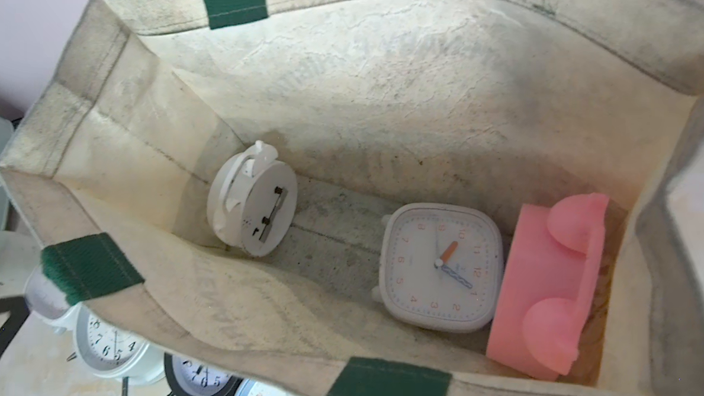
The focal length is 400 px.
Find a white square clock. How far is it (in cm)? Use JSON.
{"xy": [439, 268], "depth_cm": 31.8}
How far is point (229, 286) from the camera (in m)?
0.249
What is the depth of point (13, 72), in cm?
57.9
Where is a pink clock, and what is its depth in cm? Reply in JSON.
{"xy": [550, 289], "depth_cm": 22.5}
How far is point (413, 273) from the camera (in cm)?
32.3
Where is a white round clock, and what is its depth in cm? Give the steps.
Location: (251, 200)
Opposite edges: (227, 245), (277, 159)
Size in the image = √((277 − 227)² + (245 − 159)²) = 99 px
Physical size ≈ 8.5 cm
Depth = focal length × physical size / size in the image = 400 × 8.5 / 99 = 34.3 cm
